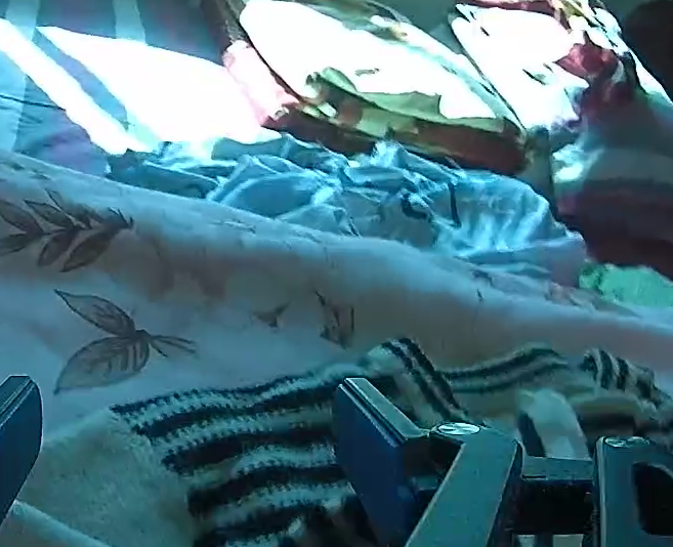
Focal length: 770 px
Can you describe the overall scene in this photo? The photo shows a heap of fabrics, with a striped knitted item in front of pale cloth with a leaf print. Behind them are a crumpled light blue cloth and some colourful patterned fabrics, partly washed out by bright light. Dark gripper jaws show at the bottom edge.
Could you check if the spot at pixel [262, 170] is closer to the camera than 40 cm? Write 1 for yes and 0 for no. 0
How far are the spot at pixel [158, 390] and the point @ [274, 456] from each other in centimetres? around 4.6 cm
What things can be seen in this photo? Striped knit, leaf-print cloth, crumpled blue fabric, patterned fabrics, gripper jaws
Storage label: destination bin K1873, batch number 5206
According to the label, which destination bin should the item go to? The item should go to destination bin K1873.
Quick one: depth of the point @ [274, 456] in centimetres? around 23.0 cm
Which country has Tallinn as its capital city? Tallinn is the capital of Estonia.
